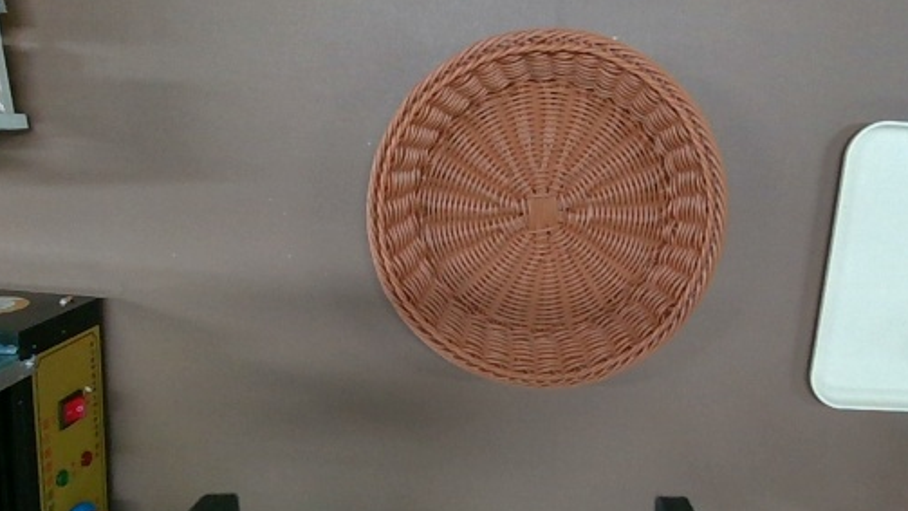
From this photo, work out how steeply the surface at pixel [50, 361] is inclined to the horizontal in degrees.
90 degrees
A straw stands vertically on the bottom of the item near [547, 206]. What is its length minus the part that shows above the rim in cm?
4.9 cm
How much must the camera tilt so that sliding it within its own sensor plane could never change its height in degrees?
11 degrees
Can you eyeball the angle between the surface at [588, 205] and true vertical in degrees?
88 degrees
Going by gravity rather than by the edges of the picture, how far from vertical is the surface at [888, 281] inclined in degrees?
90 degrees
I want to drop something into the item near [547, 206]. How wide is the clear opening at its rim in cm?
27.5 cm
